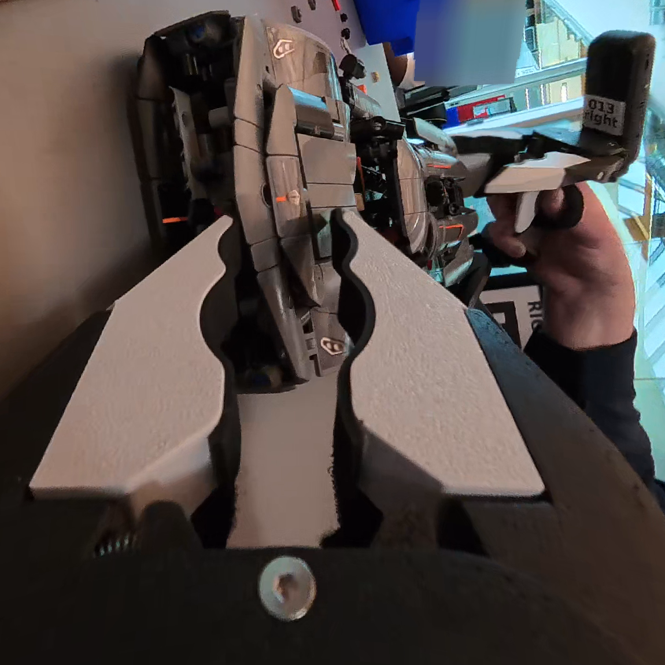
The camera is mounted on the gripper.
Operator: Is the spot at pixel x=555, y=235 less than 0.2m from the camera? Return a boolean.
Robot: False
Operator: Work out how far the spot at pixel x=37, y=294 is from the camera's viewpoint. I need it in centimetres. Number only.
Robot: 10.3
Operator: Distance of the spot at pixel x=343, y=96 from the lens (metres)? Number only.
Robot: 0.189
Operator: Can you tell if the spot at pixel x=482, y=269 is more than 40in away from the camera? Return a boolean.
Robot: False
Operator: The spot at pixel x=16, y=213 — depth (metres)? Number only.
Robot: 0.098
